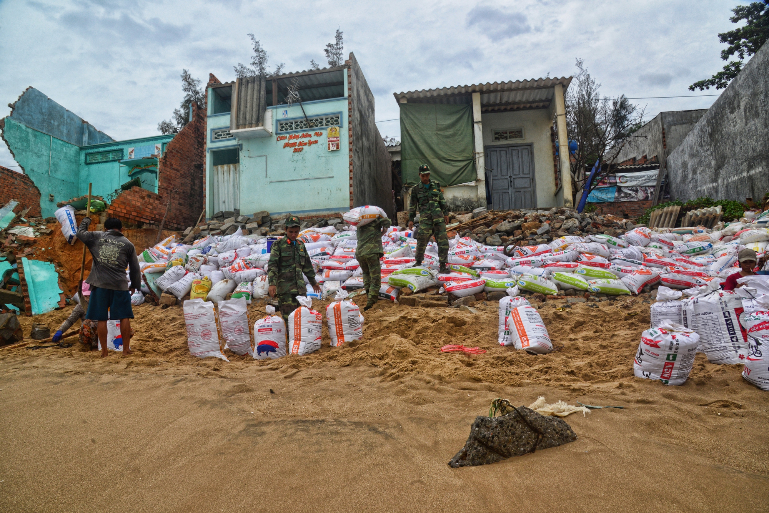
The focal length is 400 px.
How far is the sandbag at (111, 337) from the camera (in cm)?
383.6
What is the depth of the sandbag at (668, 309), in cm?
288.1
